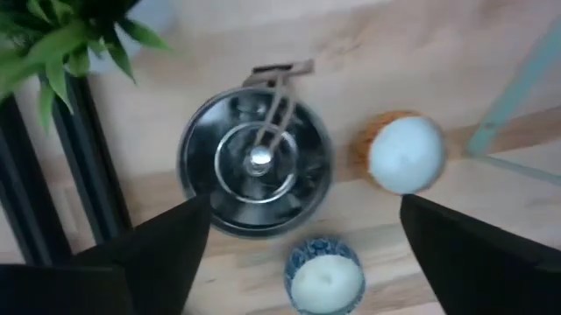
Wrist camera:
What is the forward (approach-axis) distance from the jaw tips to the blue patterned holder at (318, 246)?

0.105 m from the fingertips.

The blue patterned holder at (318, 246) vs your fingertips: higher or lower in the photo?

The blue patterned holder at (318, 246) is lower in the photo.

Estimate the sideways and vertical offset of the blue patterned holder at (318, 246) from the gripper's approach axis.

The in-plane displacement from the gripper axis to the blue patterned holder at (318, 246) amounts to 0.020 m right and 0.095 m down.

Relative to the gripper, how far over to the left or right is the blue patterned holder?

Approximately 0.020 m right.

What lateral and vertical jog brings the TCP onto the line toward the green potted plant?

0.099 m left and 0.065 m up should do it.

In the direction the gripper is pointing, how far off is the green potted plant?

The green potted plant is 0.024 m ahead.

